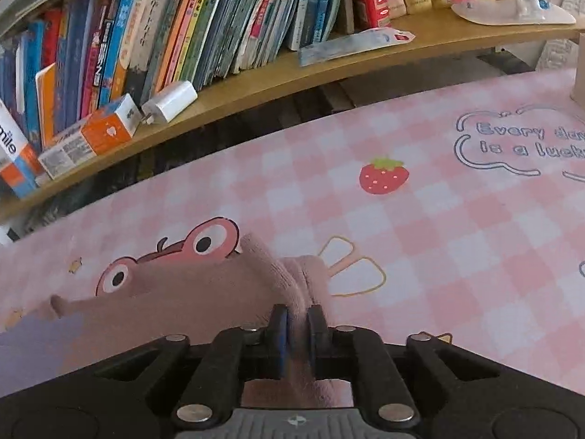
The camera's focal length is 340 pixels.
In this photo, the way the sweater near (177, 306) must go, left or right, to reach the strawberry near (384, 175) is right.
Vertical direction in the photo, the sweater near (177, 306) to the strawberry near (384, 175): up.
